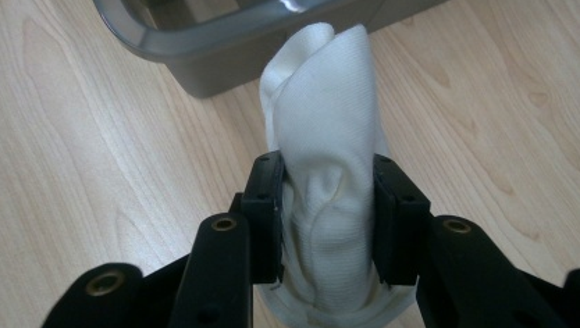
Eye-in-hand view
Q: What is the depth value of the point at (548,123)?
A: ~21.6 cm.
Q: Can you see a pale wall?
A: Nope.
